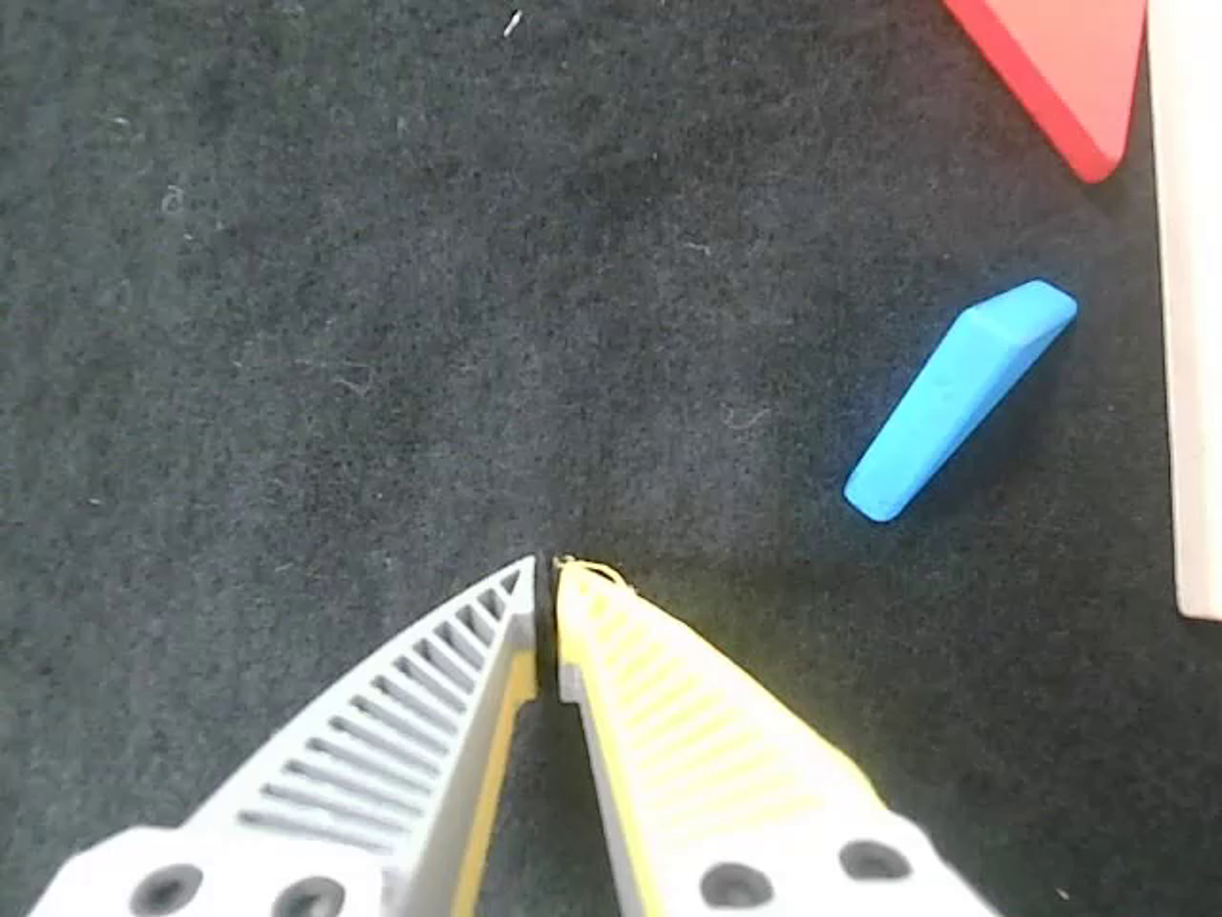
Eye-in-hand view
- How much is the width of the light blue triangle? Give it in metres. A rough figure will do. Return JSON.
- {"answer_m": 0.01}
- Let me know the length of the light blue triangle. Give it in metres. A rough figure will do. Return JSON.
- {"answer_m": 0.05}
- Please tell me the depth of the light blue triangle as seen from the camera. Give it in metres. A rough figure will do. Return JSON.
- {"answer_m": 0.12}
